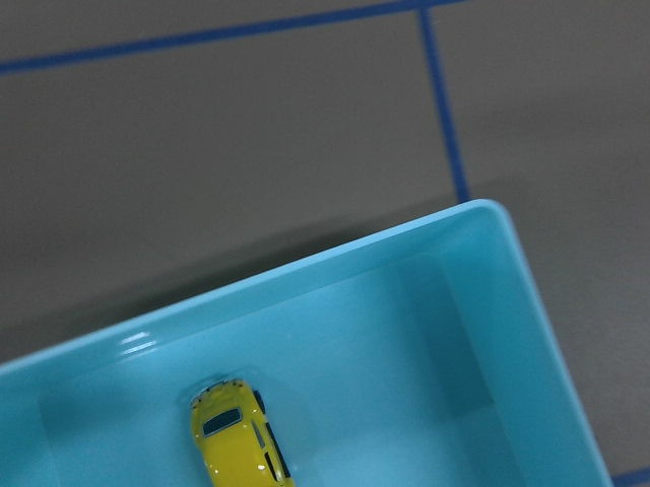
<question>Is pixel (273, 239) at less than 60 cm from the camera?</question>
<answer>Yes.</answer>
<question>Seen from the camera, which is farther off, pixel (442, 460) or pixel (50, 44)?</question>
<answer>pixel (50, 44)</answer>
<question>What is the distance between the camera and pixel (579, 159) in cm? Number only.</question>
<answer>38.1</answer>
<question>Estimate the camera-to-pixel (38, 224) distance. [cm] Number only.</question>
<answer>36.2</answer>
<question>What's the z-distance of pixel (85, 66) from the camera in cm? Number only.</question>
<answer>38.4</answer>
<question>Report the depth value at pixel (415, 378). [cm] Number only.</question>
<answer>34.3</answer>
